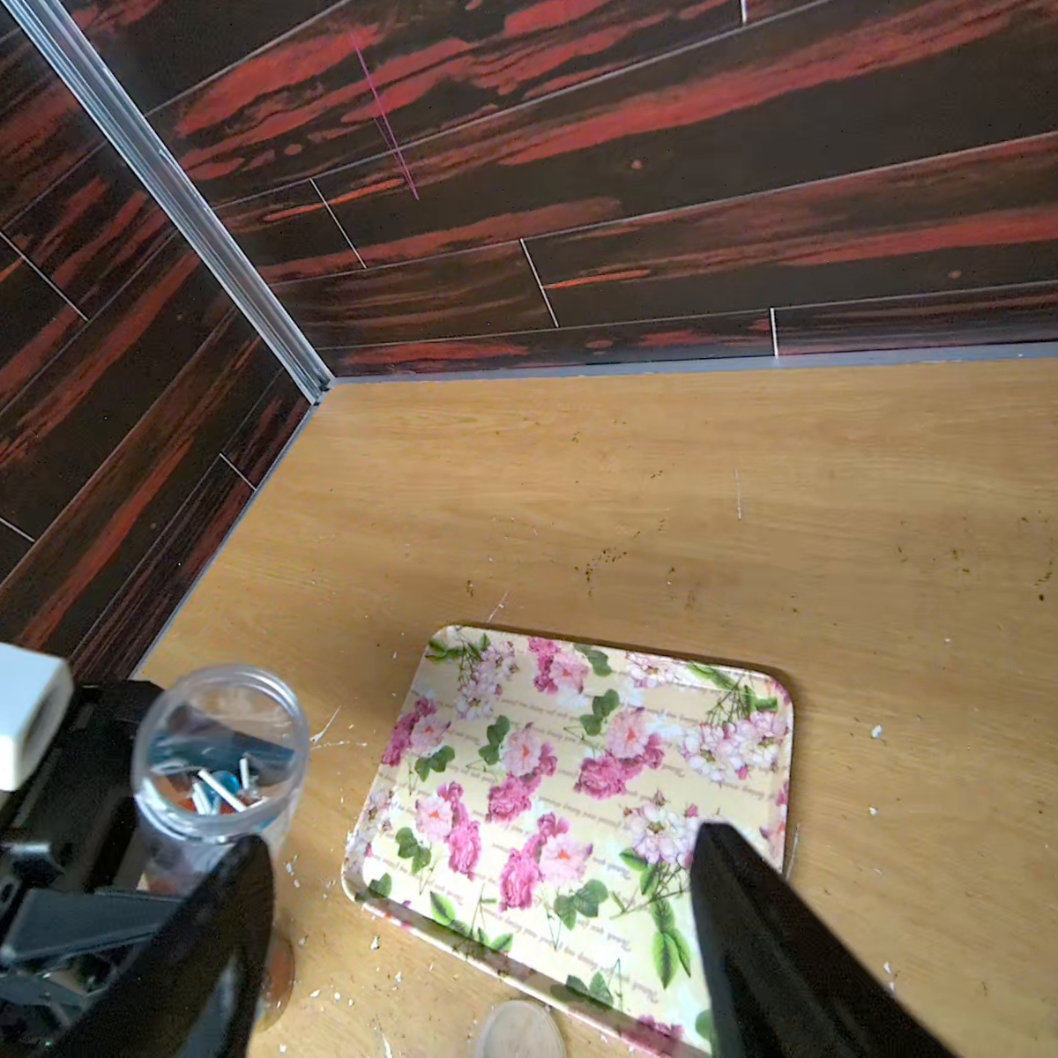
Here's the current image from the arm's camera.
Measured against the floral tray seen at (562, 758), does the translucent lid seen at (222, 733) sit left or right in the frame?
Left

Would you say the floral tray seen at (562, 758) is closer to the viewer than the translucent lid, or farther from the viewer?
Farther

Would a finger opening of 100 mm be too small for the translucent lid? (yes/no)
No

